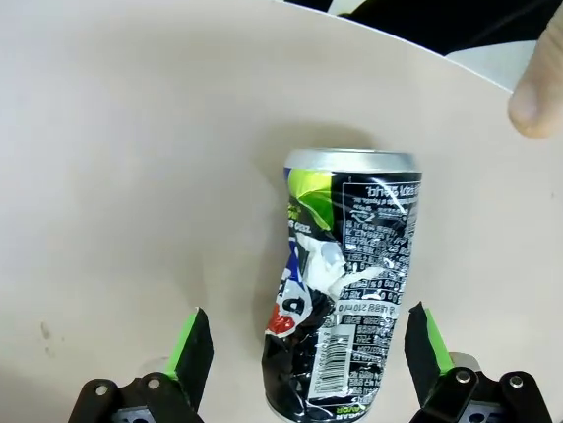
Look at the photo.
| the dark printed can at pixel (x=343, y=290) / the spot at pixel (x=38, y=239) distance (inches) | 5 |
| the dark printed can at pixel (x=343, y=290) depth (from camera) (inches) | 5 |
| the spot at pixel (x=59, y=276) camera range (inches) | 6 |
